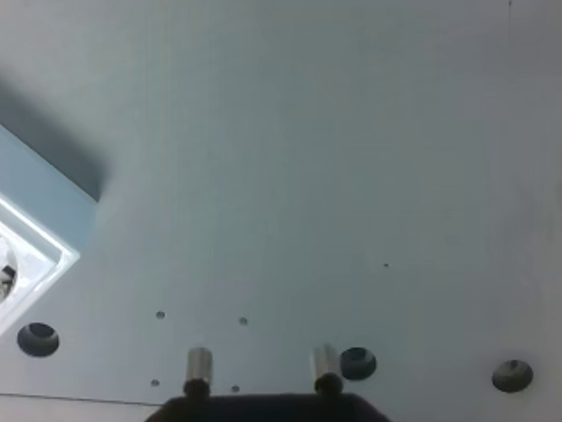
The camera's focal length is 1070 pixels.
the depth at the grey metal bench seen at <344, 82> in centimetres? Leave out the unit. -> 41.7
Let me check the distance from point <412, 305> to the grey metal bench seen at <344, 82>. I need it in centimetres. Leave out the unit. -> 10.4
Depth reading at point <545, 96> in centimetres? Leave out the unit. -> 42.3
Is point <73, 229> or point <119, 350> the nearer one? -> point <73, 229>
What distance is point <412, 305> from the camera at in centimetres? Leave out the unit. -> 46.3
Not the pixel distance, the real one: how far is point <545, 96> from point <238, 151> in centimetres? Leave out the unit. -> 11.7
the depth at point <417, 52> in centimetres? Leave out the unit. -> 41.3
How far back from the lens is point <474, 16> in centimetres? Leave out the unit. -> 40.8
